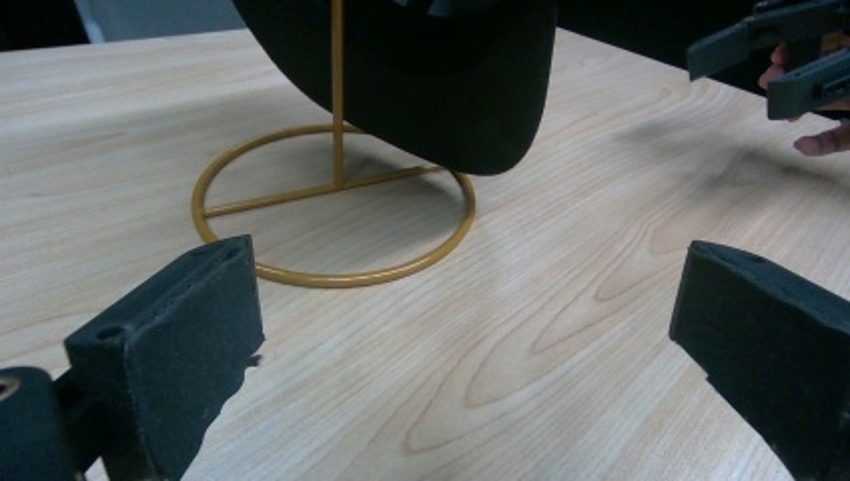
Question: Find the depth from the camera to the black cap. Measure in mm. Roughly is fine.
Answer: around 181 mm

